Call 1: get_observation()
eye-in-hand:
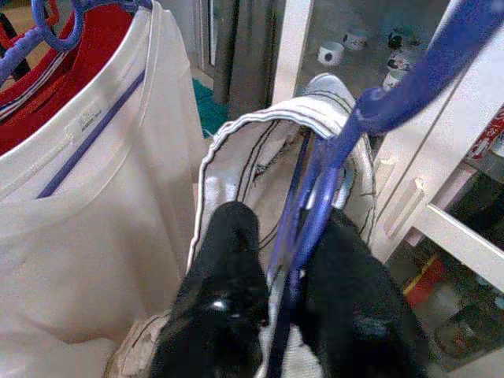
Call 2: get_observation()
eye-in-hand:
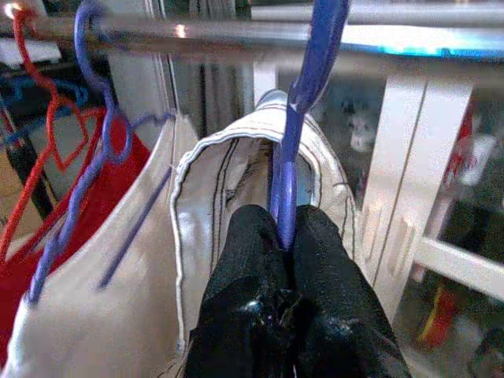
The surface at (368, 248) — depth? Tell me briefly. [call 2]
Roughly 71.1 centimetres.
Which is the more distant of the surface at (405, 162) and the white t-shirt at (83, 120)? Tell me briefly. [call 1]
It's the surface at (405, 162).
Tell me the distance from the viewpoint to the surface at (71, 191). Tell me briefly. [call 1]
24.6 centimetres from the camera.
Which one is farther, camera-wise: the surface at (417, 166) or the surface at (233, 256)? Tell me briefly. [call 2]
The surface at (417, 166) is the more distant one.
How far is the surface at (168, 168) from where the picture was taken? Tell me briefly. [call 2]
Maybe 32.3 centimetres.
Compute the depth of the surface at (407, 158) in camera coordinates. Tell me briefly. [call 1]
It's 56.9 centimetres away.
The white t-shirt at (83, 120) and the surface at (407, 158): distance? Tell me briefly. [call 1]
Estimated: 52.1 centimetres.
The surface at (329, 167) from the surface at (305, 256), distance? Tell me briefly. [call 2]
About 6.1 centimetres apart.
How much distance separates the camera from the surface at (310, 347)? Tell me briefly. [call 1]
Close to 6.4 centimetres.
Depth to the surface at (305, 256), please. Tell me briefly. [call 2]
7.1 centimetres.
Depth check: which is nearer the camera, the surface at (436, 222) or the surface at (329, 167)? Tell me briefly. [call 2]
Looks like the surface at (329, 167).
